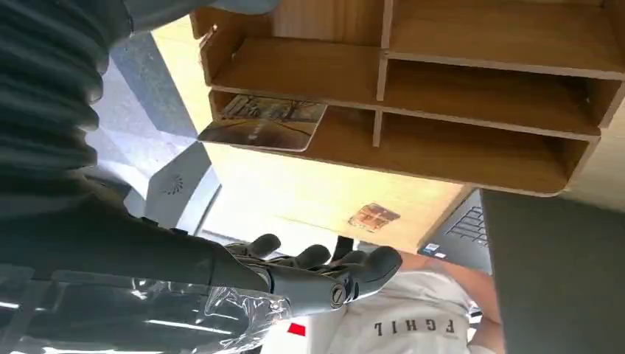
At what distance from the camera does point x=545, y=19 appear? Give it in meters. Approx. 0.155m
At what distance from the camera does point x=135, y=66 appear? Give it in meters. Approx. 1.554m
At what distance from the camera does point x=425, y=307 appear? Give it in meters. Approx. 0.745m
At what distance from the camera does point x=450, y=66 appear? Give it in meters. Approx. 0.180m
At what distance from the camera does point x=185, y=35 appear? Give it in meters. Approx. 0.314m
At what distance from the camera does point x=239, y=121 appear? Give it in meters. Approx. 0.162m
